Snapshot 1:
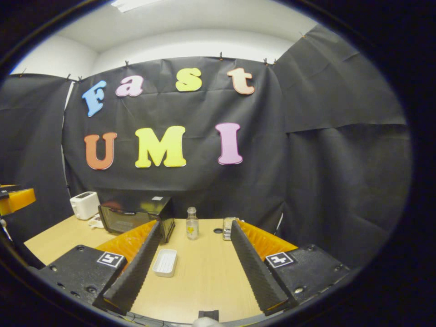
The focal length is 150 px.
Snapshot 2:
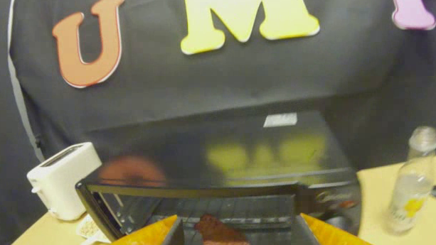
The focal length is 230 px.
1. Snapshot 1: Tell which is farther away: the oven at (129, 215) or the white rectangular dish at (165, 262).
the oven
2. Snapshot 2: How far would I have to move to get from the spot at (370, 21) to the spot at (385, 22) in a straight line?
4.5 centimetres
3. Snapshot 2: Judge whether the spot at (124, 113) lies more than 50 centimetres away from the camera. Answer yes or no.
yes
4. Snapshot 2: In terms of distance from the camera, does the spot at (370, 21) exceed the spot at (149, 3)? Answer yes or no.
no
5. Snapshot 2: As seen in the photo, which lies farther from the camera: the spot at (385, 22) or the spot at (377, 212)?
the spot at (385, 22)
